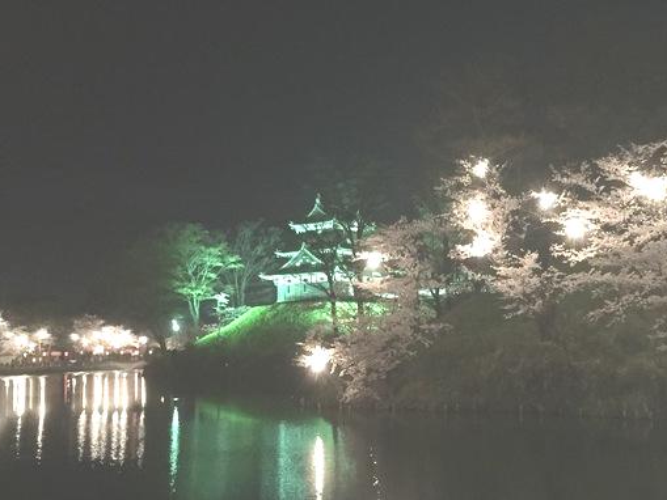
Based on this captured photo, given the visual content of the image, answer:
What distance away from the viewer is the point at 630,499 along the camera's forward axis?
1211 centimetres

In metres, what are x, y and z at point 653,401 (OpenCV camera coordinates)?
(9.45, 4.48, 22.44)

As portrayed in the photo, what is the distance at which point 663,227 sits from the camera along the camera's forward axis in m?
23.2

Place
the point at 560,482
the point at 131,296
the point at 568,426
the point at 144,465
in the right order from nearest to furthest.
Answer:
the point at 560,482 < the point at 144,465 < the point at 568,426 < the point at 131,296

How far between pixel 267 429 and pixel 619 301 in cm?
1261

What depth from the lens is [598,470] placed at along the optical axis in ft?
48.4

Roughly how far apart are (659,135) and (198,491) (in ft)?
65.2

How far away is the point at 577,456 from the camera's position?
54.4 ft

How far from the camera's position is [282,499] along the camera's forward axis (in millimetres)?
12928

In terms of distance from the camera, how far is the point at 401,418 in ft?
83.8

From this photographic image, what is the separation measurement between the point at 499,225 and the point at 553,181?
9.39 feet

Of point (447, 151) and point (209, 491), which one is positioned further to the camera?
point (447, 151)

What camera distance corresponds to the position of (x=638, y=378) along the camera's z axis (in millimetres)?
22793

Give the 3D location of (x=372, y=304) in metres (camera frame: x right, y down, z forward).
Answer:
(1.89, 2.60, 37.28)

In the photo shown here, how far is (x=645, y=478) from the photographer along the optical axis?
45.2 feet

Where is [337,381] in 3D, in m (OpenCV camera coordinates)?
(0.17, 5.23, 31.06)

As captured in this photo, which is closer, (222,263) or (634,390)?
(634,390)

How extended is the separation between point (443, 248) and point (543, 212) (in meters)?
6.08

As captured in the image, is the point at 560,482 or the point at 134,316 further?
the point at 134,316

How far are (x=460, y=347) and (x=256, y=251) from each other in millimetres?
37671

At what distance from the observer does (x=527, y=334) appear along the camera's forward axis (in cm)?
2781

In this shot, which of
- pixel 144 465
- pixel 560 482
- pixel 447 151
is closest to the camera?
pixel 560 482

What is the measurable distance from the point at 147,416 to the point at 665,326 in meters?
18.1
